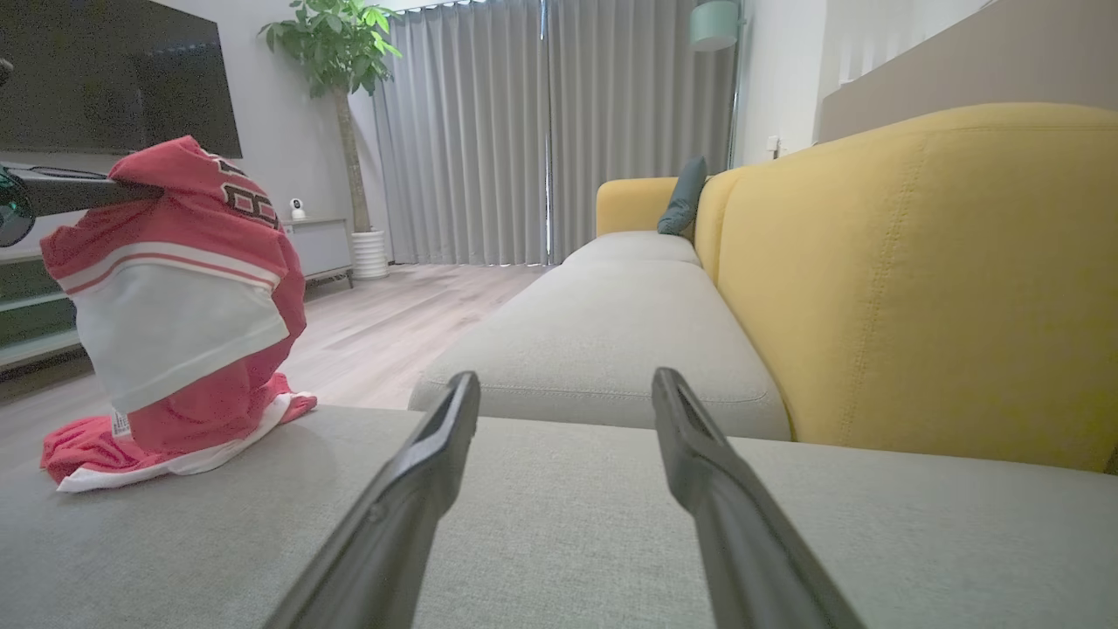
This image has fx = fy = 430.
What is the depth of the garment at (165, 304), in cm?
34.0
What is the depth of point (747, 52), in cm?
280.6
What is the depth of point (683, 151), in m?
3.396
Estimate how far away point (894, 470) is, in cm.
34.8
